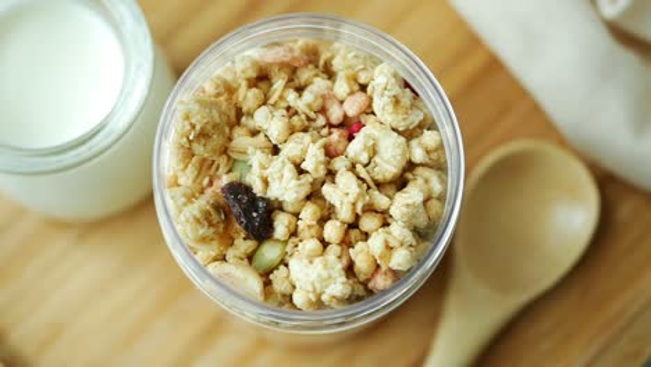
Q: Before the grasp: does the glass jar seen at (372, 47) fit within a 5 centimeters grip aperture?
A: nope
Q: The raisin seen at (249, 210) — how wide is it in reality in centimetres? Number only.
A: 1.0
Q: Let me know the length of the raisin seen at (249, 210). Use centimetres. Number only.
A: 1.7
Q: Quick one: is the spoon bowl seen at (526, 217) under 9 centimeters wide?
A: yep
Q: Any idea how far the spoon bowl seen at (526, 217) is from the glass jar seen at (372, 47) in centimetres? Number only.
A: 7.7
